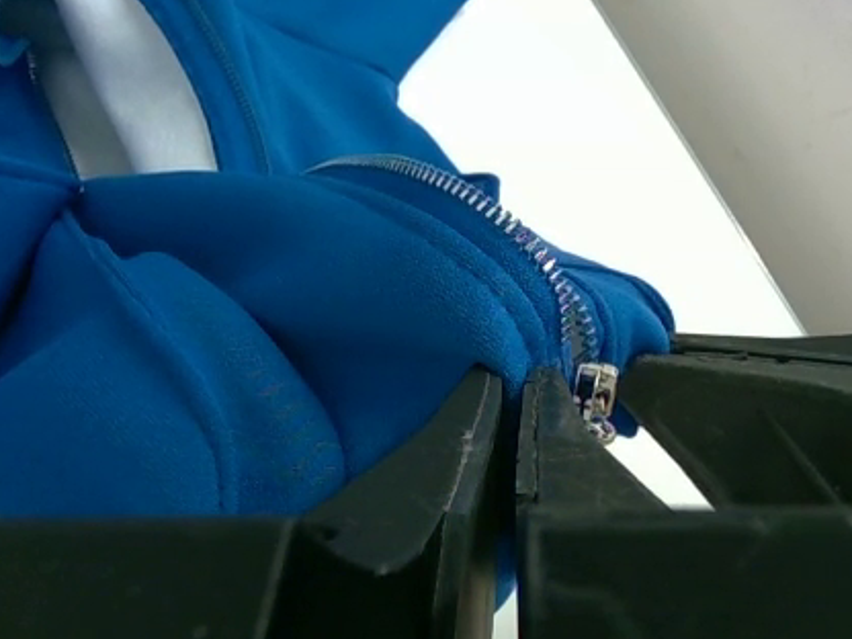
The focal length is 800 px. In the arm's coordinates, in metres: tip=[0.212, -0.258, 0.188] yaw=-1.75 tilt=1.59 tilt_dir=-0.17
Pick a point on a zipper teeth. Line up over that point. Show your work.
Zipper teeth: at (576, 320)
Spot straight below the gripper: (204, 611)
Offset right in the image ≈ 0.009 m
Offset up in the image ≈ 0.015 m
Image right, in the arm's axes = (cos(yaw), sin(yaw)) = (cos(-1.75), sin(-1.75)) = (-0.178, -0.984)
Image up, in the arm's axes = (-sin(yaw), cos(yaw)) = (0.984, -0.178)
Move = offset right * image right + offset up * image up = 0.009 * (-0.178, -0.984) + 0.015 * (0.984, -0.178) = (0.013, -0.012) m
Target = tip + move = (0.212, -0.258) + (0.013, -0.012) = (0.225, -0.270) m
Distance to move = sqrt(0.013^2 + (-0.012)^2) = 0.018 m
Lined up before moving (within 0.02 m)? 0.018 < 0.02, so yes
